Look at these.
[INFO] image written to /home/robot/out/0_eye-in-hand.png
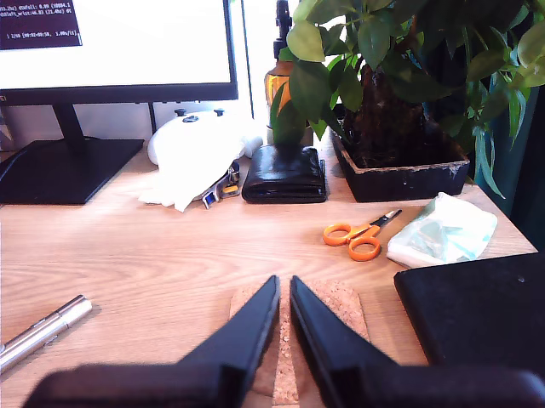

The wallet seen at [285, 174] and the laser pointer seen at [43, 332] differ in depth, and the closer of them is the laser pointer.
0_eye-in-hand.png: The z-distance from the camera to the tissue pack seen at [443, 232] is 0.327 metres.
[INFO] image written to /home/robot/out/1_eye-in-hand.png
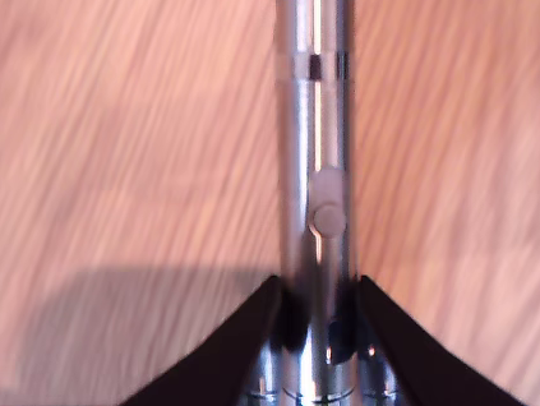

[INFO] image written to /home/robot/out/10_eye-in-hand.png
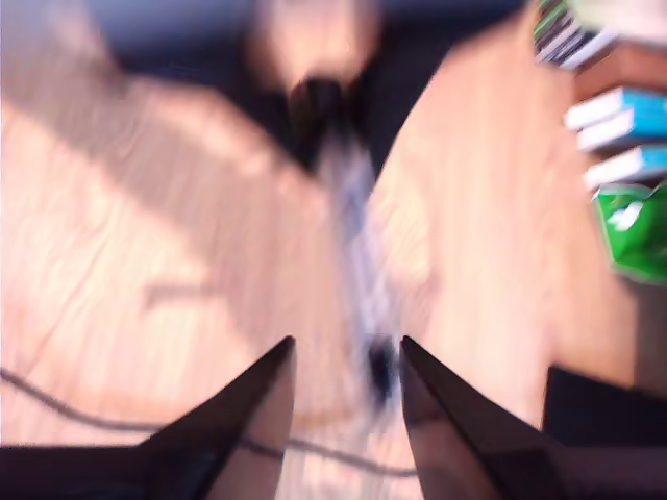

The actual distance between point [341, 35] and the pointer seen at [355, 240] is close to 0.288 metres.
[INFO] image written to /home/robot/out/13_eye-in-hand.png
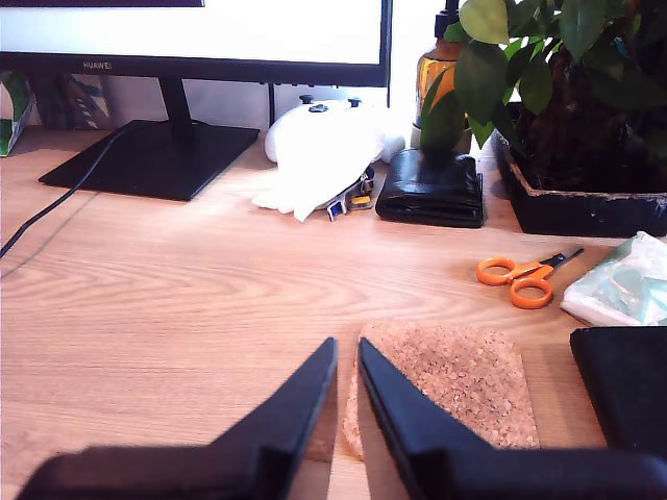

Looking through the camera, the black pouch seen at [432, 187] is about 0.419 metres away.
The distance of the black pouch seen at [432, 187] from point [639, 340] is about 0.208 metres.
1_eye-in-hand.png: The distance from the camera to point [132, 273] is 0.137 metres.
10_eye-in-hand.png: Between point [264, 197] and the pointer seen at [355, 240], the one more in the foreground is the pointer seen at [355, 240].
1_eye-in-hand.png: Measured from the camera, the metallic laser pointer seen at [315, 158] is 0.114 metres away.
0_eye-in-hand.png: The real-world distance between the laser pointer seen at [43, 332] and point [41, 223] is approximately 0.187 metres.
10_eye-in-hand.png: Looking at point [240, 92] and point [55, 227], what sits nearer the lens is point [240, 92].
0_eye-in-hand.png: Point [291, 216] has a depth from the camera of 0.403 metres.
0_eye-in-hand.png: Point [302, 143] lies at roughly 0.506 metres from the camera.
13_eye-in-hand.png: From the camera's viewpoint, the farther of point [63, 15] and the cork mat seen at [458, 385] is point [63, 15].
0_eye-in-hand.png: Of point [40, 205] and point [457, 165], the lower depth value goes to point [457, 165].
